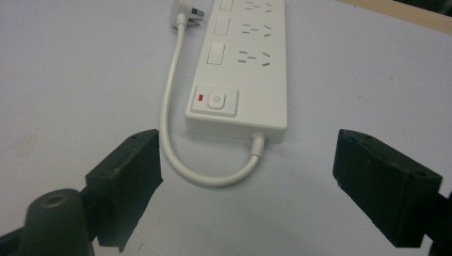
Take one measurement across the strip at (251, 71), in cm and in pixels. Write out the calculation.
True span ≈ 8.4 cm
Edge pixels: (196, 71), (286, 71)
Span in pixels = 286 - 196 = 90 px
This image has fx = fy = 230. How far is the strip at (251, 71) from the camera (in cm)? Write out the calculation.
Distance from the camera = focal length · true span / span in pixels = 230 · 8.4 / 90 = 21.5 cm
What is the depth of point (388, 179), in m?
0.07
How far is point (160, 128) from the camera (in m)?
0.20
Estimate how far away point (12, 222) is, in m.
0.16
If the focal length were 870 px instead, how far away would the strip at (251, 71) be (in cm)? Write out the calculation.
Distance from the camera = focal length · true span / span in pixels = 870 · 8.4 / 90 = 81.2 cm
